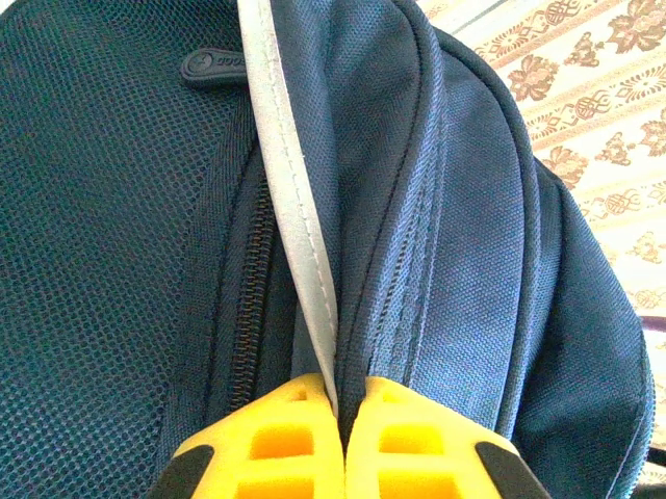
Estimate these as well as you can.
[request] Find the depth of point (449, 397). In cm, please.
[reply] 9.9 centimetres
[request] Looking at this photo, what's the depth of point (124, 449)? In cm, please.
[reply] 9.8 centimetres
[request] If you measured from the camera, would point (560, 92) or point (149, 262) be closer?
[reply] Point (149, 262)
[request] Let me know the depth of point (338, 175). In cm, please.
[reply] 9.6 centimetres
[request] Depth reading at point (376, 435)? In cm, please.
[reply] 6.5 centimetres
[request] What's the depth of point (158, 255) in this frame? In cm, please.
[reply] 10.9 centimetres
[request] Distance of point (376, 435) relative to point (449, 397)? In cm, please.
[reply] 4.0 centimetres
[request] Taking depth into account, what's the distance between point (124, 449) and point (338, 175)? In cm, please.
[reply] 8.5 centimetres
